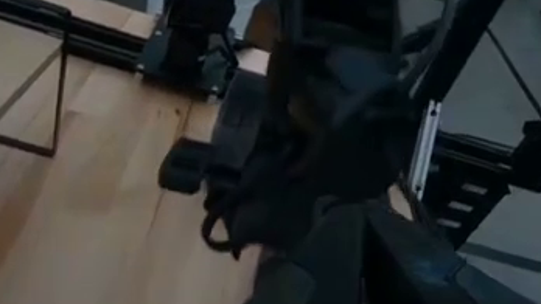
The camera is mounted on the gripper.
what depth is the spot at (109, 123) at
0.666 m.
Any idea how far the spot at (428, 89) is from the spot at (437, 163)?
0.141 m.
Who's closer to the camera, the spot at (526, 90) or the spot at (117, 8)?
The spot at (117, 8).
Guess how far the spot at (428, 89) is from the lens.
0.764 m.
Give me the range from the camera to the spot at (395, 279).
0.078 m.
